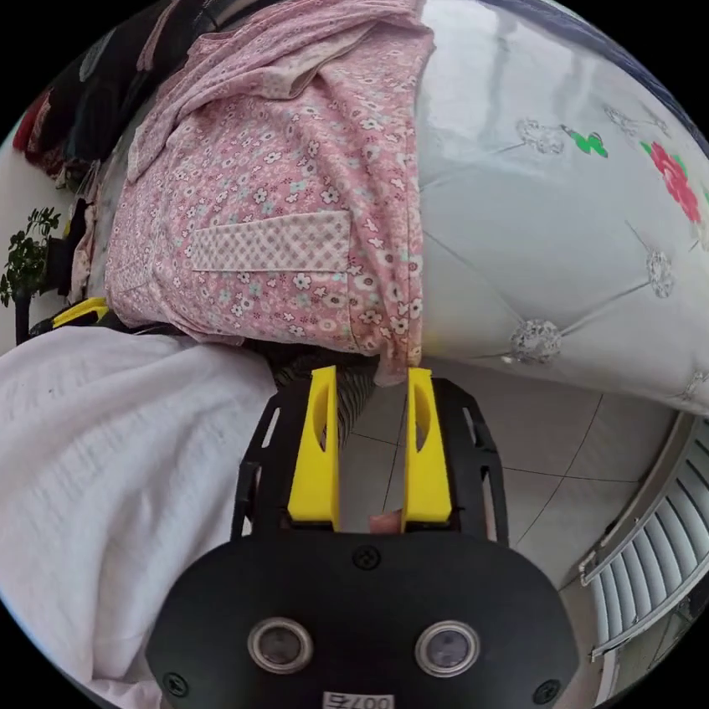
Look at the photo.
Operator: Is pixel column 185, row 273 in front of pixel column 237, row 178, as seen from the camera? (Y/N)
Robot: N.
Operator: Does pixel column 332, row 553 appear deeper in the image than pixel column 250, row 233? (Y/N)
Robot: N.
Operator: Depth of pixel column 432, row 254 from the viewer in inches?
Robot: 4.8
